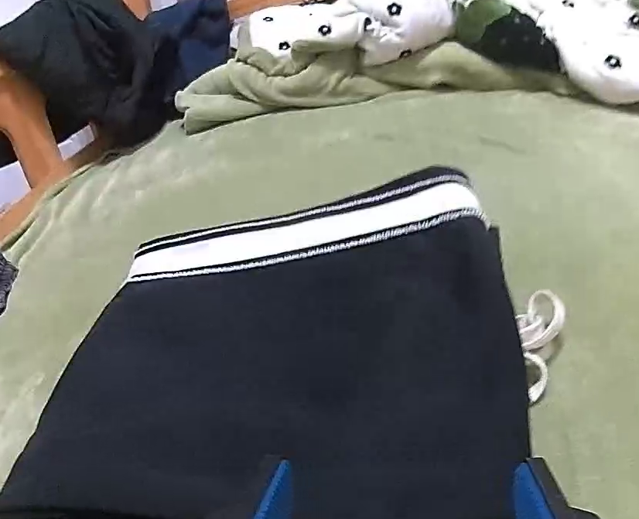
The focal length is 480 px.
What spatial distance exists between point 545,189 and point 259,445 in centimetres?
37.1

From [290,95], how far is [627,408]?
793 mm

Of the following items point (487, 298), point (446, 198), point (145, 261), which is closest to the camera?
point (487, 298)

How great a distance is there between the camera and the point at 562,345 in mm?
271

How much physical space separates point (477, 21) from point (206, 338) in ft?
2.274

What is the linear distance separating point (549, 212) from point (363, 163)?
0.248 metres

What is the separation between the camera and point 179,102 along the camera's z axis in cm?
98.3

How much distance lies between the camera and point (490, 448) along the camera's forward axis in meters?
0.191

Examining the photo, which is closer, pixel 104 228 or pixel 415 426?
pixel 415 426

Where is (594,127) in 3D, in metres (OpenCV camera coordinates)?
(0.362, -0.198, 0.560)

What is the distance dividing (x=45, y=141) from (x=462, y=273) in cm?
96.3

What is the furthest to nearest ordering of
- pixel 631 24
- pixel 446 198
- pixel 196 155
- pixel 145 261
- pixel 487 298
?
1. pixel 196 155
2. pixel 631 24
3. pixel 145 261
4. pixel 446 198
5. pixel 487 298

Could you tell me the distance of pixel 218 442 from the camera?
0.231 m

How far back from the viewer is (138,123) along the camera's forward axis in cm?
101.0

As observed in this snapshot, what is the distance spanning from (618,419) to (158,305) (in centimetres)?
33.0

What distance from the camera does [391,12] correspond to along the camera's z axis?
2.427 feet

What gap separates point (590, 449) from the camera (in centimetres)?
20.5

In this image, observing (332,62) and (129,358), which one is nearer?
(129,358)

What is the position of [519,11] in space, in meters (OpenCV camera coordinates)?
(0.309, -0.437, 0.681)

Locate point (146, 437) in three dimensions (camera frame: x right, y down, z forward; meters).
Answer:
(-0.101, 0.095, 0.245)

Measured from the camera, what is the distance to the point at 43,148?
886mm

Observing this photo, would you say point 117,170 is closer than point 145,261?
No

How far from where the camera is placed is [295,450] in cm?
21.7
